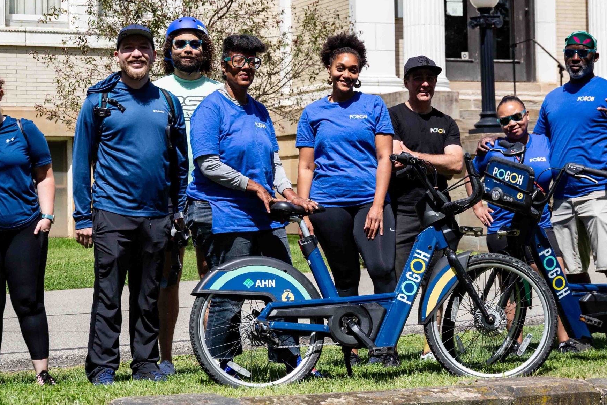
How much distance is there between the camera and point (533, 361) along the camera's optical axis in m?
5.66

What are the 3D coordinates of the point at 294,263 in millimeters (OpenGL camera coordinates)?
(-101, -692, -11980)

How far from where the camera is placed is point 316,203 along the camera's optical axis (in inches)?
232

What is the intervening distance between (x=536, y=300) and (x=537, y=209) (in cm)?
66

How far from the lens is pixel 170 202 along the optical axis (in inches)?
239

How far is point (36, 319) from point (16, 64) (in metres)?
13.5

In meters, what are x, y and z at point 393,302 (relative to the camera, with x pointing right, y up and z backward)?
(0.49, -0.54, -5.71)

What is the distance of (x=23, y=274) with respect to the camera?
5.87 meters

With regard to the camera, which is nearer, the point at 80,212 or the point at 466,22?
the point at 80,212

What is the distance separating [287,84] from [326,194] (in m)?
11.9

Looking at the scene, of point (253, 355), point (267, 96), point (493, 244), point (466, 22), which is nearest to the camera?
point (253, 355)

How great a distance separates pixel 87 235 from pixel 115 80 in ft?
2.90

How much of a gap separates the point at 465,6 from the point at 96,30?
7.24 m

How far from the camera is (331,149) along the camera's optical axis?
6321 mm

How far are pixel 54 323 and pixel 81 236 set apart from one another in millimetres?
3261

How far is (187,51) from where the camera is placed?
6.25 metres

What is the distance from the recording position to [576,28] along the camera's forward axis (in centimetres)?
2046

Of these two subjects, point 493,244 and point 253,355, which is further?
point 493,244

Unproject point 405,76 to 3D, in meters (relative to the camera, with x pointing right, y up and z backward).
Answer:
(0.67, 0.83, -6.90)

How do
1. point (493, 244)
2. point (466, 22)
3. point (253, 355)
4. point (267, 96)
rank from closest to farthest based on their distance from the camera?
point (253, 355) < point (493, 244) < point (267, 96) < point (466, 22)

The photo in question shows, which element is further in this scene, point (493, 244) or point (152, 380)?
point (493, 244)

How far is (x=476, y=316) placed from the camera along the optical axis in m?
5.75

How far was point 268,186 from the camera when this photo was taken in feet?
19.6
